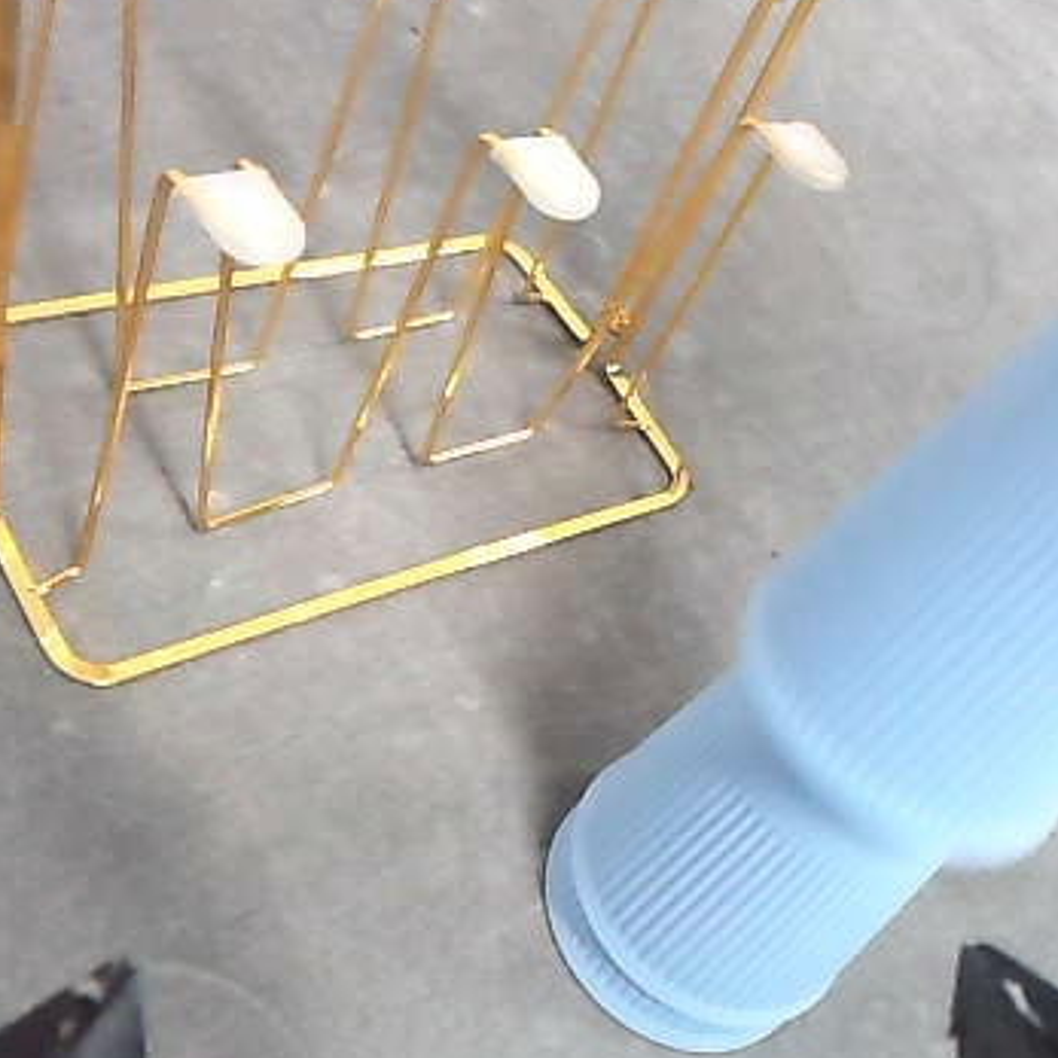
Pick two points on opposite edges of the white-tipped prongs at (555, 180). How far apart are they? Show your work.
Actual size ≈ 2.7 cm
Edge pixels: (516, 135), (587, 218)
Size in pixels = √((587 − 516)² + (218 − 135)²) = 109 px
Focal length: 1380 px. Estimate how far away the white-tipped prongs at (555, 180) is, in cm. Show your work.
Distance = focal length × actual size / size in pixels = 1380 × 2.7 / 109 = 34.2 cm
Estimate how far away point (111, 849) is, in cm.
35.0
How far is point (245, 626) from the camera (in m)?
0.399
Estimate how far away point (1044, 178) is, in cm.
71.7
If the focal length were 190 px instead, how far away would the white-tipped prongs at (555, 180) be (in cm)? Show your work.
Distance = focal length × actual size / size in pixels = 190 × 2.7 / 109 = 4.7 cm
